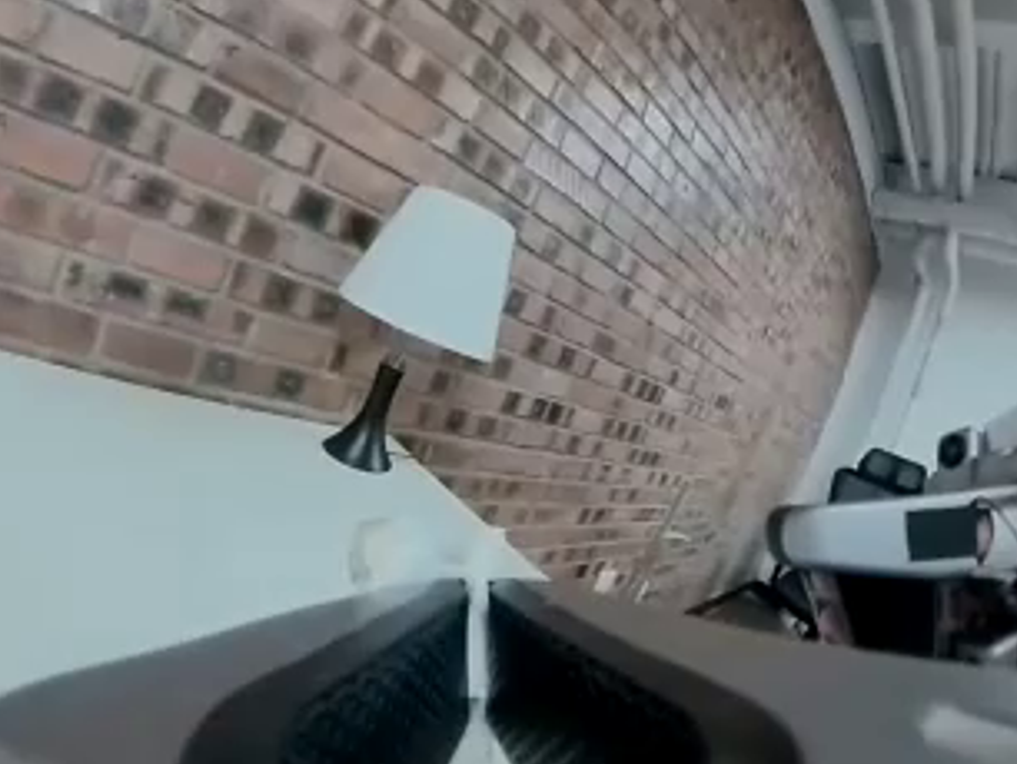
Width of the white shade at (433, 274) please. I'd put it at 169 mm.
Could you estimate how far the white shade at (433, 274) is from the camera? Looks like 570 mm.
